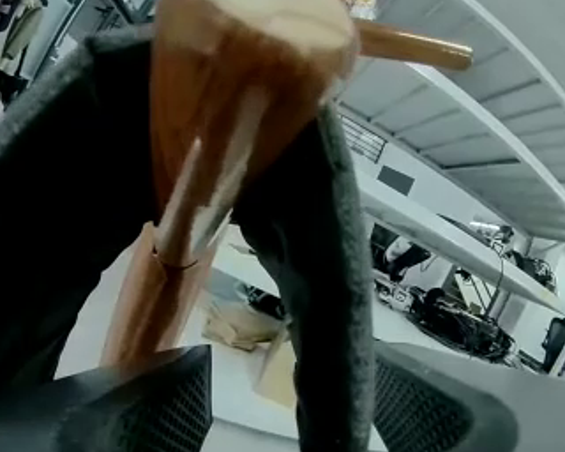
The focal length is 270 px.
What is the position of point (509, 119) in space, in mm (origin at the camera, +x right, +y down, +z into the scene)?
(1275, -598, 1161)

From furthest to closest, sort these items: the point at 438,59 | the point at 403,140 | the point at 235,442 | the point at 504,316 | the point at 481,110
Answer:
the point at 504,316
the point at 403,140
the point at 235,442
the point at 481,110
the point at 438,59

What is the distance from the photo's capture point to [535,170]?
77.8 centimetres

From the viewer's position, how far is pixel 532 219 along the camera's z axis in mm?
1219

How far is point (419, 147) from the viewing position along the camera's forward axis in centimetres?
126.5

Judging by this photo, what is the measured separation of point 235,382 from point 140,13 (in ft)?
20.524

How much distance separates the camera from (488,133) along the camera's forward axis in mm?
775

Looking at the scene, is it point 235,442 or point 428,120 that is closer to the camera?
point 235,442

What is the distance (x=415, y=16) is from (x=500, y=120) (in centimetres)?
82.4

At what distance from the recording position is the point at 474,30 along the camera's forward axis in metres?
0.792

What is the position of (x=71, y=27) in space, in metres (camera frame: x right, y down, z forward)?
(-3.178, -2.941, 2.809)

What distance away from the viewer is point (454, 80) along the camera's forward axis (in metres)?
1.157

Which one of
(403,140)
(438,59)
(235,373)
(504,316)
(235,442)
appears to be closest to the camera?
(438,59)

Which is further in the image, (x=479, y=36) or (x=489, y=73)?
(x=489, y=73)

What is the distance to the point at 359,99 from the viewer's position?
1107 millimetres

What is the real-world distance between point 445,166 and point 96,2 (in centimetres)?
527.6

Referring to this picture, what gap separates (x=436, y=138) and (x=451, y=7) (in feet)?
1.833

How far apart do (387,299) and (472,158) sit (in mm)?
761

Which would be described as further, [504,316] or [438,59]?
[504,316]

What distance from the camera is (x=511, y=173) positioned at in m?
0.926

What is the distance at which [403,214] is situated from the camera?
75.5 cm

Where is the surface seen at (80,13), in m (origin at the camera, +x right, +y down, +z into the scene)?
(-3.089, -3.196, 2.809)

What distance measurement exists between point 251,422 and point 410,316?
0.768m
